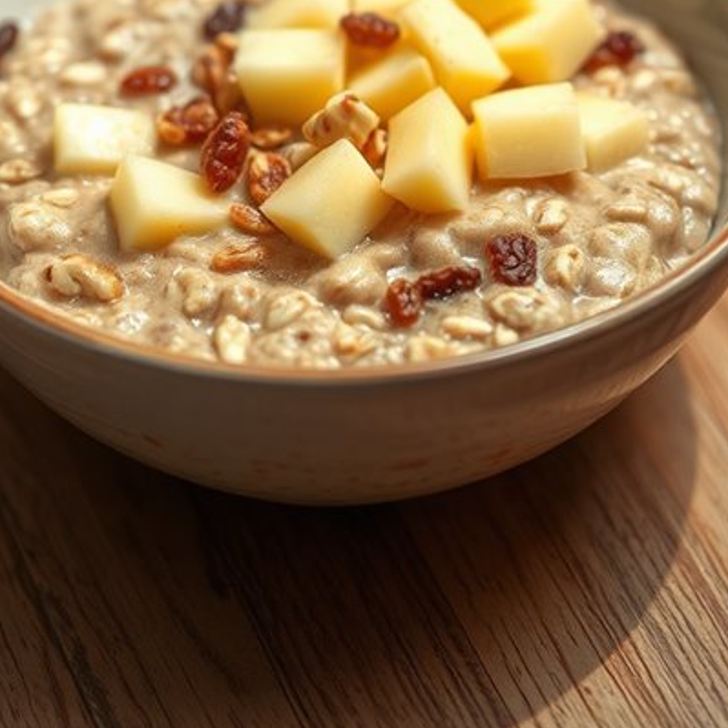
Prompt: What distance separates the diced apple piece located at x=329, y=201 from the surface at x=396, y=59? Spell it out.
Response: Three centimetres

Prompt: Can you tell how far the diced apple piece located at x=329, y=201 is from the camera? Spell it out.
Response: Forty centimetres

Prompt: Give the 3D distance separating the surface at x=508, y=502 and the surface at x=39, y=522. Spell it out.
Response: Seven centimetres

Prompt: What depth would a depth sensor at the camera report for the surface at x=508, y=502? Spell it out.
Response: Forty-two centimetres

